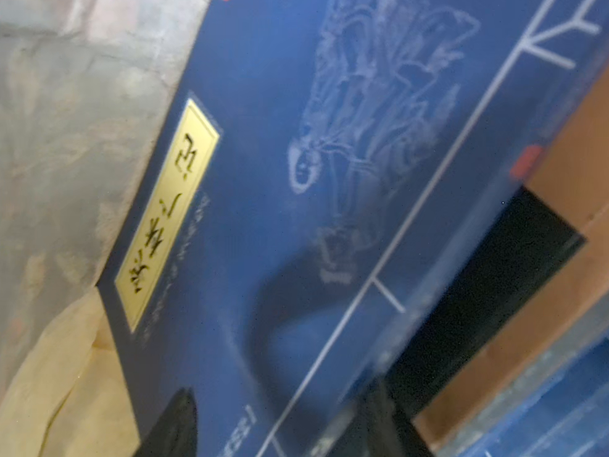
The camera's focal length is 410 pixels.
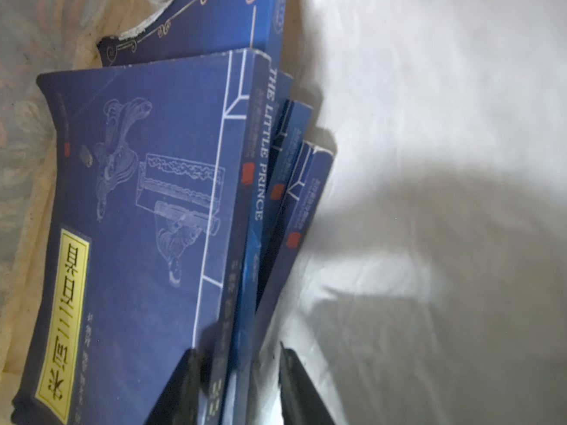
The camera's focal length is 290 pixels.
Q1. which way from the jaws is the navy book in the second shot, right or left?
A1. left

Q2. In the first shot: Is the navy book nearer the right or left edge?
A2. right

